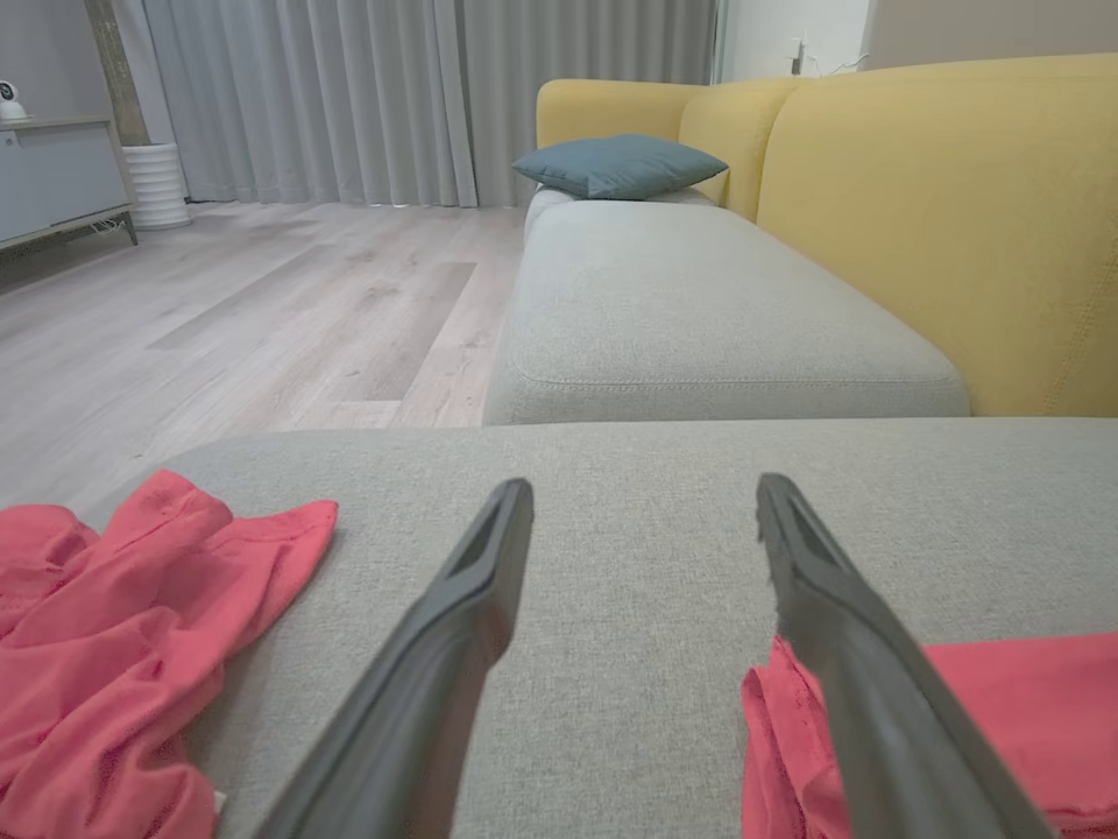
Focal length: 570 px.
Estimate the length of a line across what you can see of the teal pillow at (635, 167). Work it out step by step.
True size ≈ 65.5 cm
Opposite edges: (514, 167), (727, 167)
Size in pixels = 727 - 514 = 213 px
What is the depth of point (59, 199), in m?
1.953
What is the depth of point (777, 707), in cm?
20.2
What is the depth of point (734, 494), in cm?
34.8
